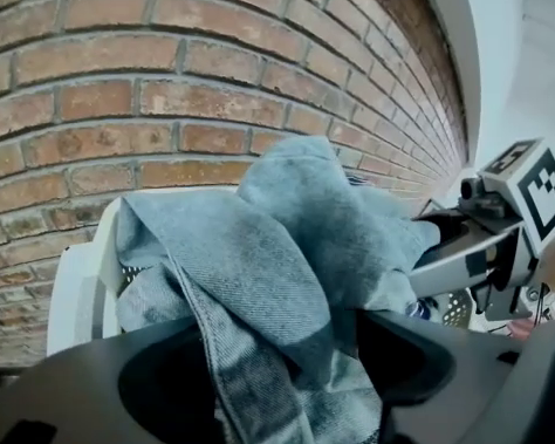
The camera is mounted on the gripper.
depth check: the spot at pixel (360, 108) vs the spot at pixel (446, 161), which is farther The spot at pixel (446, 161)
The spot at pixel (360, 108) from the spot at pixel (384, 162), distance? ~28 centimetres
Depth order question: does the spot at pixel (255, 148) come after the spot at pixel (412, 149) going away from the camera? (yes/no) No
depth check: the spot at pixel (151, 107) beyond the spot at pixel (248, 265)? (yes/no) Yes
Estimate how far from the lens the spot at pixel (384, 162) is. ~56 centimetres
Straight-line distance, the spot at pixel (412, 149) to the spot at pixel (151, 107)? ~88 centimetres
